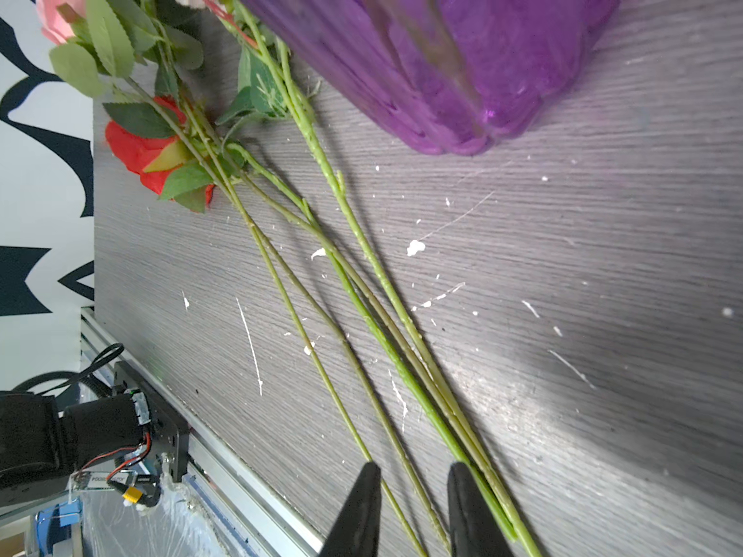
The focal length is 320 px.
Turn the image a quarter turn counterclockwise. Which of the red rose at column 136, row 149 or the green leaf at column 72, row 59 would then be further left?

the green leaf

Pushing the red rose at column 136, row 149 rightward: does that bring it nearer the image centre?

yes

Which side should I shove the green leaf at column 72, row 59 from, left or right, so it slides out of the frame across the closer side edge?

right

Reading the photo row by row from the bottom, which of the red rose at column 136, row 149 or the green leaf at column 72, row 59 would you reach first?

the red rose

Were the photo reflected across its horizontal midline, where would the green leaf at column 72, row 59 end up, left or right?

left

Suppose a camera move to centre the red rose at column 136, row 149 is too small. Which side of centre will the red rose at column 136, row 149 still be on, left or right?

left

